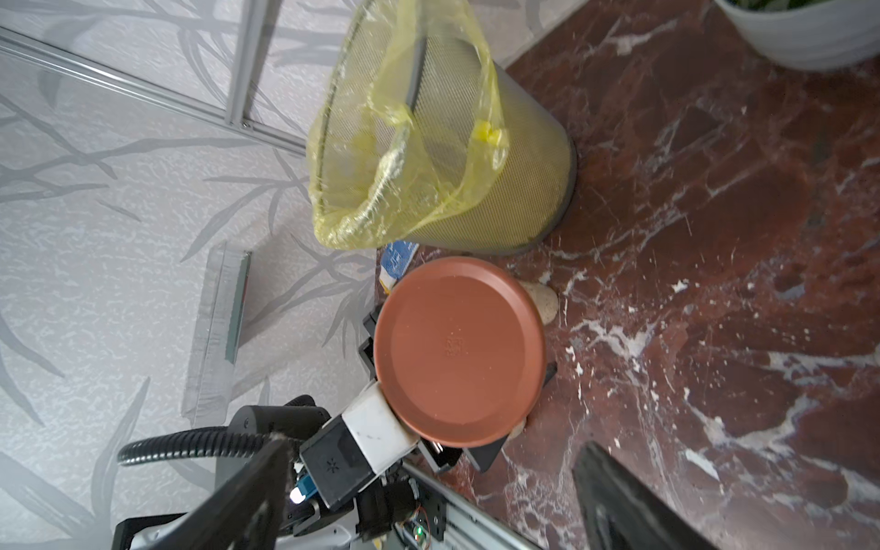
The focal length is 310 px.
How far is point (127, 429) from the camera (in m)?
0.625
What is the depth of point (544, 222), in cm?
42.8
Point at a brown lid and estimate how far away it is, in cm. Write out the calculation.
Pixel: (459, 331)
Edge pixels: (374, 358), (544, 346)
Apparent size = √((544 − 374)² + (358 − 346)²) = 170 px
True size ≈ 7.8 cm
Depth = focal length × true size / apparent size = 310 × 7.8 / 170 = 14.2 cm
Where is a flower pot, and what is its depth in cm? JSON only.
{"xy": [777, 31], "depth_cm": 21.6}
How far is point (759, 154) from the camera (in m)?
0.285
